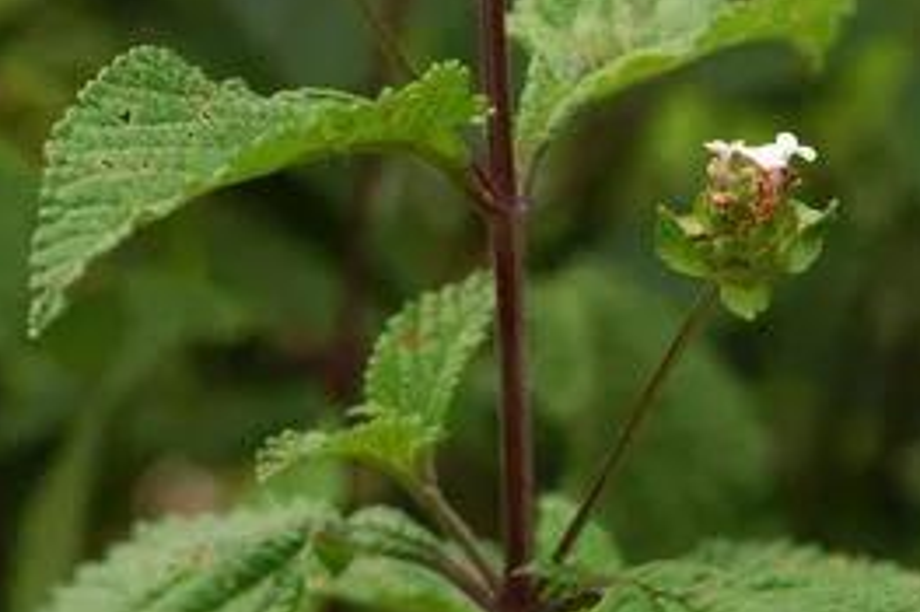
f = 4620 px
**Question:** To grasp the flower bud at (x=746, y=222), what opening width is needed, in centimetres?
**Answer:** about 1.6 centimeters

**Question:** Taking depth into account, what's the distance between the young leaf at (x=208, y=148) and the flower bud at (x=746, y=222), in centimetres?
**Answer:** about 5.3 centimeters

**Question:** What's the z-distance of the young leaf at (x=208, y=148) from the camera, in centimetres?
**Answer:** about 44.1 centimeters

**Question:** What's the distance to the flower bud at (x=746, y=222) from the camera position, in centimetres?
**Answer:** about 44.7 centimeters

